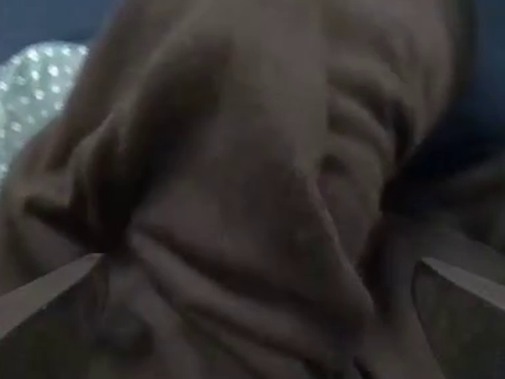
Input: Judging by the camera view, is the dark cloth near (257, 193) within 0.5 in of the gripper's fingertips, straight-line? True or false?
Output: False.
Input: In the photo, does the dark cloth near (257, 193) lie right or left of the pale dotted cloth near (26, 78)?
Output: Right.
Input: hey, quick one: if someone slid the dark cloth near (257, 193) over to the pale dotted cloth near (26, 78), would it be getting closer to the camera or farther from it?
Output: Farther.
